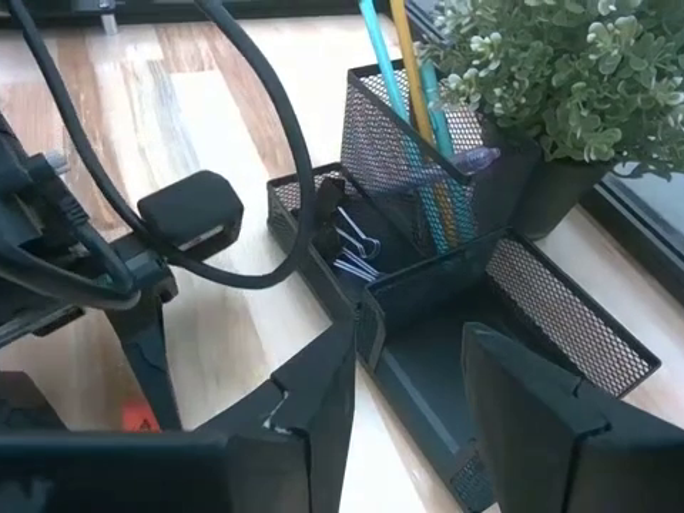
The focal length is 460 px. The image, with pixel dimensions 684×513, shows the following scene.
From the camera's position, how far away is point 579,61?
0.655 feet

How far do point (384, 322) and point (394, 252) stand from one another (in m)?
0.07

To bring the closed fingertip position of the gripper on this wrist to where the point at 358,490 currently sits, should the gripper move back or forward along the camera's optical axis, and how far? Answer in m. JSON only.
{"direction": "forward", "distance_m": 0.098}

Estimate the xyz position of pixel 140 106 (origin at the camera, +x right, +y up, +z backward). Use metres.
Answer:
(-0.164, 0.123, -0.386)

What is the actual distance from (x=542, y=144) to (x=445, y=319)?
11.3 centimetres

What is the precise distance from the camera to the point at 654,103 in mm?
195

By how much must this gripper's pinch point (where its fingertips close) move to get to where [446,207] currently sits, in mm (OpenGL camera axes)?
(41, 46, -143)

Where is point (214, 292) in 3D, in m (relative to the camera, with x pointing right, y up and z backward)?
(-0.073, -0.021, -0.270)

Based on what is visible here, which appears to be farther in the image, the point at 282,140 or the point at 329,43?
the point at 329,43

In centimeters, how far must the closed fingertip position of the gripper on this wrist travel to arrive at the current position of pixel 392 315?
15.0

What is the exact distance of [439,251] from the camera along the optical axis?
26.9cm

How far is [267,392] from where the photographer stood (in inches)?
2.74

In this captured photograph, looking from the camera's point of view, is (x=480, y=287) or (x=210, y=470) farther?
(x=480, y=287)

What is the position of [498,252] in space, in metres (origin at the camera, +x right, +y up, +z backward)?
(0.094, 0.002, -0.274)

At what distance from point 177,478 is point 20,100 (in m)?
0.44

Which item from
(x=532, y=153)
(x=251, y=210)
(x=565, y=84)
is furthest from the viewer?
(x=251, y=210)

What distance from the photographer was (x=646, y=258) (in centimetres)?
31.6

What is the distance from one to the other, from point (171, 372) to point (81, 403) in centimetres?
4.1

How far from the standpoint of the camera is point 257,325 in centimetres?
25.8

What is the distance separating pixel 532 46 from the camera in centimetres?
21.2

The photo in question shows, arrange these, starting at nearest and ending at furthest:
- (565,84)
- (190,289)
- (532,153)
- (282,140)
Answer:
(565,84), (532,153), (190,289), (282,140)

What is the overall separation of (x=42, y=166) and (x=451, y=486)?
21.6cm

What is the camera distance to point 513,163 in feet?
0.80

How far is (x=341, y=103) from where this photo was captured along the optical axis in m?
0.42

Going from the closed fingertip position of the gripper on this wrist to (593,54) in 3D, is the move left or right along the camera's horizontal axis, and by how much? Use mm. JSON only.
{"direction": "right", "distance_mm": 88}

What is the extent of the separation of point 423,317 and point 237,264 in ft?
0.38

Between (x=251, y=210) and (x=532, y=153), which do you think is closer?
(x=532, y=153)
